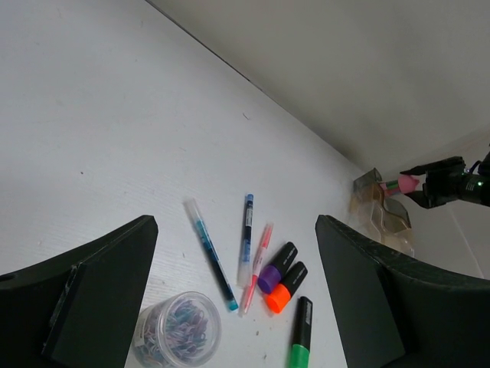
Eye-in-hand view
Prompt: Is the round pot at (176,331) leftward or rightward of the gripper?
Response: Left, as far as I can tell.

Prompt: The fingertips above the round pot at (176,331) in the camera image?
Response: Yes.

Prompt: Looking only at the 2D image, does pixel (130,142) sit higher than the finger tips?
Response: Yes.

